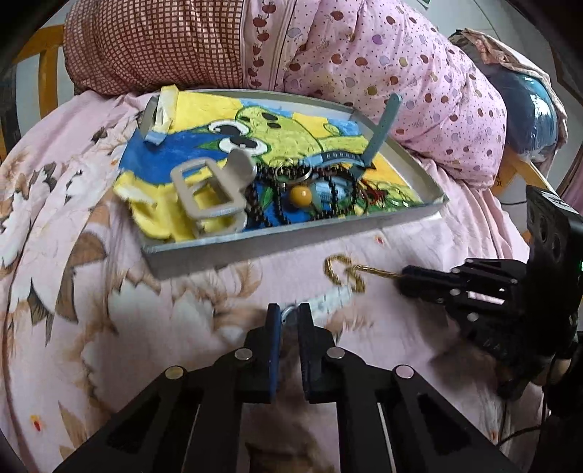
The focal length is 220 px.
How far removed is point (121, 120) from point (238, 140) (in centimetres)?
16.7

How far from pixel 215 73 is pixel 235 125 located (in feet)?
0.448

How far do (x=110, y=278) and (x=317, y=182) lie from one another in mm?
170

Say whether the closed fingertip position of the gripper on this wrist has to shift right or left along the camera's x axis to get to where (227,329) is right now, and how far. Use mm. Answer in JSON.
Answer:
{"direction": "left", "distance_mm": 31}

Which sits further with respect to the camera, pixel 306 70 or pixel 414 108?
pixel 414 108

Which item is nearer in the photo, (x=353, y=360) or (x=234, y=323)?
(x=353, y=360)

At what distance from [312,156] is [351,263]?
0.102m

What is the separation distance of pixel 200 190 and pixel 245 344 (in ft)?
0.414

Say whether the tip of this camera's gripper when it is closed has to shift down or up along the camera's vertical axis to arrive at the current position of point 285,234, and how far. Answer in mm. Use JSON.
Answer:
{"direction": "up", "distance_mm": 46}

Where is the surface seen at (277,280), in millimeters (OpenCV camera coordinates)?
(-7, 17, 140)

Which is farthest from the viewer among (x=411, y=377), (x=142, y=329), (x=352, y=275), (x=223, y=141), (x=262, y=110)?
(x=262, y=110)

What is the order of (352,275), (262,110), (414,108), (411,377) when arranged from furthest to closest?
(414,108) > (262,110) > (352,275) > (411,377)

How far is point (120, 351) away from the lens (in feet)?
0.261

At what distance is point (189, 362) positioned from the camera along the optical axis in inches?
3.63

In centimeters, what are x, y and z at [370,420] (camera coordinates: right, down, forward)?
(2.3, 4.6, 4.5)

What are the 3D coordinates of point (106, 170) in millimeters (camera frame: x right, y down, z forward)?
(-161, -74, 140)

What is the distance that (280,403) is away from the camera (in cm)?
9.3

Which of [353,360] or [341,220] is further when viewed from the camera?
[341,220]

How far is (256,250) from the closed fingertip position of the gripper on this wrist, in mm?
41

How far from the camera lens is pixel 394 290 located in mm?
161

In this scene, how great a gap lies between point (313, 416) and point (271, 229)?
0.105m

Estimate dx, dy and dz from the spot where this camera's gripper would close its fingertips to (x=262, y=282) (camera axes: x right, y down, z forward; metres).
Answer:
(-0.016, -0.017, 0.006)

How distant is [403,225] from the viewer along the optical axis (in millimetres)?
224

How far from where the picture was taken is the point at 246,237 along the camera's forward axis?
118 millimetres

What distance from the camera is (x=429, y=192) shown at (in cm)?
27.2

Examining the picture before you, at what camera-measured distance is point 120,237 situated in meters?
0.111

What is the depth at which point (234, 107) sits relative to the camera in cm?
25.2
